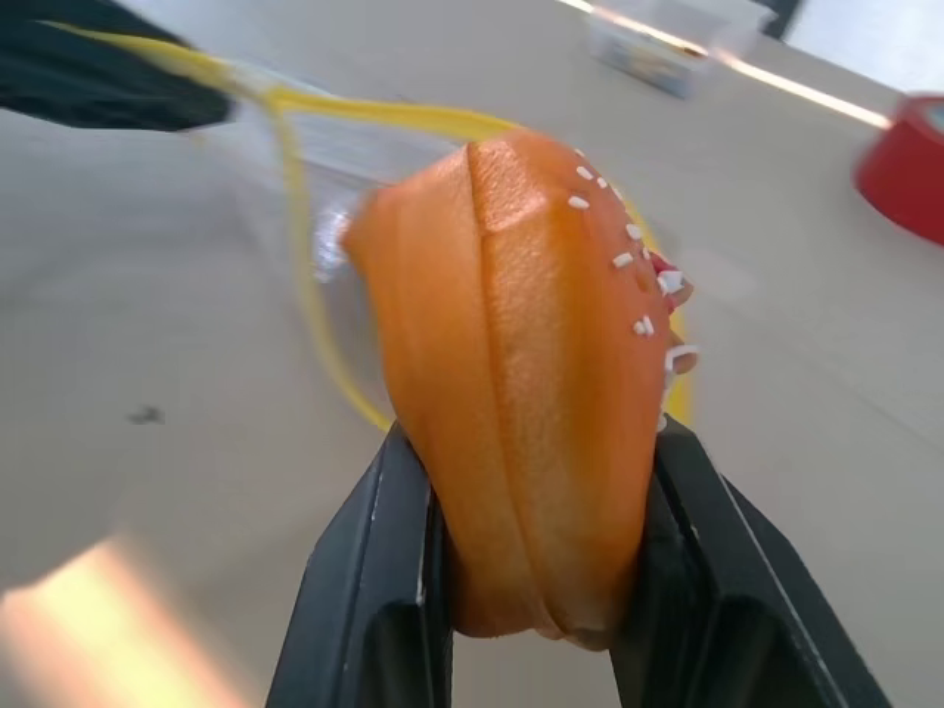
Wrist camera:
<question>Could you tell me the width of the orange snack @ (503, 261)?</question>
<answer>around 3.1 centimetres</answer>
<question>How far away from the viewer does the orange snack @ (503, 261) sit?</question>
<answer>around 6.2 centimetres</answer>
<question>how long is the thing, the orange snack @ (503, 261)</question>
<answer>around 6.1 centimetres</answer>
